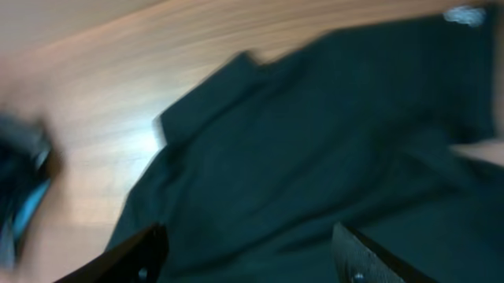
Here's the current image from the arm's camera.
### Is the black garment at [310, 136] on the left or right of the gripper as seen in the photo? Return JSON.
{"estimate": "right"}

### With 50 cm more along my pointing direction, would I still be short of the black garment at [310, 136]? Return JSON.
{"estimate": false}

